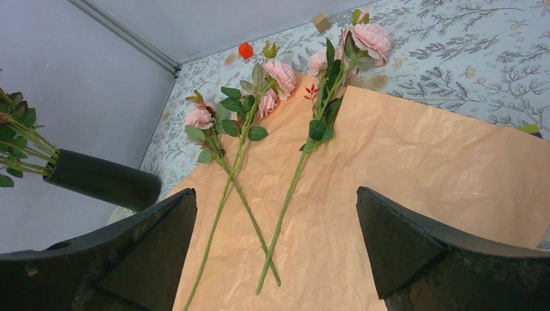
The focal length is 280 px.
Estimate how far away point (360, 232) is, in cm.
34.1
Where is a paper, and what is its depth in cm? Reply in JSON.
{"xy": [459, 168], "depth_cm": 29.5}
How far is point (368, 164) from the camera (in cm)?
35.9
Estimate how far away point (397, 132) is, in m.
0.349
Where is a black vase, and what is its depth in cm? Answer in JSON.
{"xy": [102, 179], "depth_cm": 58.3}
